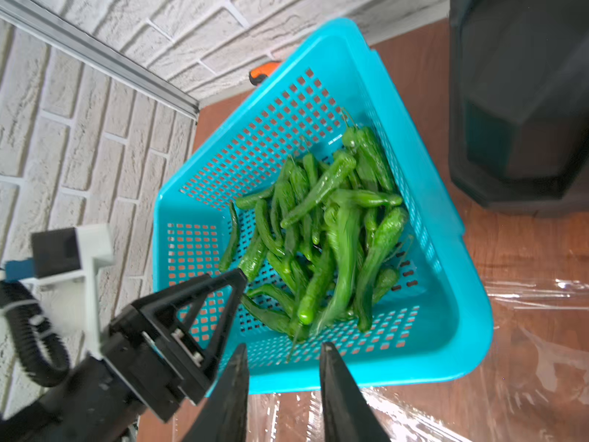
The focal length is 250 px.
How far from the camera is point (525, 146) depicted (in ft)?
0.29

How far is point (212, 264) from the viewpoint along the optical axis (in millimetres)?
407

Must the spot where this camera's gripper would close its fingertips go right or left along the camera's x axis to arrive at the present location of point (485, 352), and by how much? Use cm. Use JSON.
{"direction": "right", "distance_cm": 9.2}

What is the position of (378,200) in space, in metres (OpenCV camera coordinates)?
(0.077, -0.018, 0.229)

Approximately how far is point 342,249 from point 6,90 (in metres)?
0.57

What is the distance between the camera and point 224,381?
0.245 feet

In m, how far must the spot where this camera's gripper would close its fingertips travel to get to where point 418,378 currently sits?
0.08

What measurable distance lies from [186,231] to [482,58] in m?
0.40

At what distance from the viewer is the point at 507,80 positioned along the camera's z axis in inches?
3.17

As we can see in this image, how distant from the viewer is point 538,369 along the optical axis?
0.18m

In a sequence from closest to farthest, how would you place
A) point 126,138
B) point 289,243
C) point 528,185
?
point 528,185
point 289,243
point 126,138

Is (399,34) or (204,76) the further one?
(204,76)

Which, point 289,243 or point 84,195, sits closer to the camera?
point 289,243

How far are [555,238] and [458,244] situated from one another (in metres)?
0.11

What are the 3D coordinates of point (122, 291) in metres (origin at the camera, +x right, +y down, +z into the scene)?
(-0.383, 0.146, 0.544)

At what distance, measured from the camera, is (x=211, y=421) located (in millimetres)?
61

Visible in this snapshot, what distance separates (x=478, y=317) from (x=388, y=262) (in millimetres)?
127

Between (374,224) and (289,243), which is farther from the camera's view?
(289,243)

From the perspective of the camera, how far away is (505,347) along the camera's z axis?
0.628ft

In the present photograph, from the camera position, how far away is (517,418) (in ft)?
0.60

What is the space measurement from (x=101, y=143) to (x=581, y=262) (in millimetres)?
688

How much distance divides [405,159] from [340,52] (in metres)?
0.13

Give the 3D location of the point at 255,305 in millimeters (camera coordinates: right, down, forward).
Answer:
(-53, 105, 331)

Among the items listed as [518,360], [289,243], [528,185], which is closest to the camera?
[528,185]

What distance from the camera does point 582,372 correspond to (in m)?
0.17

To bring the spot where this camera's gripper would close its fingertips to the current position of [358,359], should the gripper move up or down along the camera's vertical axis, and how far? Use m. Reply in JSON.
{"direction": "down", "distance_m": 0.033}

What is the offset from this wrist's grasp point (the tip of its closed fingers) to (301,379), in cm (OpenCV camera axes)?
(0.6, 5.6, 8.3)
